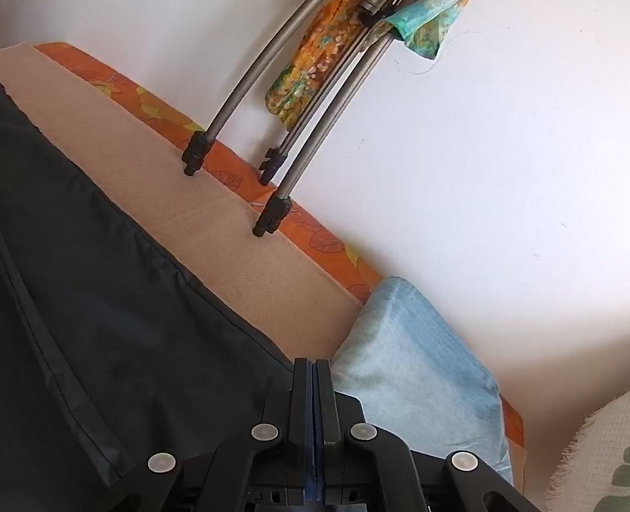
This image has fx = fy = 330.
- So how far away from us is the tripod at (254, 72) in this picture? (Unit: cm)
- I'd estimate 26.0 cm.
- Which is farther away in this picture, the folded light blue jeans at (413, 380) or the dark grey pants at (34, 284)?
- It's the folded light blue jeans.
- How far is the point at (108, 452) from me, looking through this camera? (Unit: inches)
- Depth: 4.5 in.
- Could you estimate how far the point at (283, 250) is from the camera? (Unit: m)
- It's 0.305 m away.
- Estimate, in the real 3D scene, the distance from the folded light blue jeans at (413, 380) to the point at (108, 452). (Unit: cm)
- About 22.2 cm, straight-line.
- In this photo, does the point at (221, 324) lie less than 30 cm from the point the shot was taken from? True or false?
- true
